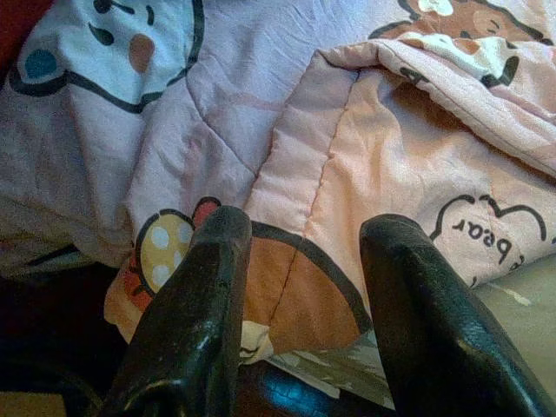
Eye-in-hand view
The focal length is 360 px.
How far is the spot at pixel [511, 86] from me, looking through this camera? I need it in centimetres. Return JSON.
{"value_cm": 29.3}
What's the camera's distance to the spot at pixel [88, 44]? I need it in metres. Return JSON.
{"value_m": 0.292}
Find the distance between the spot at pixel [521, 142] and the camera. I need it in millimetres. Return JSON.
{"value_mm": 262}
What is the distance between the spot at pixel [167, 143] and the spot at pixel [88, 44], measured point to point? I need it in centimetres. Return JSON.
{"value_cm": 11.7}
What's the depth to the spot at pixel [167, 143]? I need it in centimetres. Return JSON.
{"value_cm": 26.9}
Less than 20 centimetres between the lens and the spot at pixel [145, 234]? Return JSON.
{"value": false}
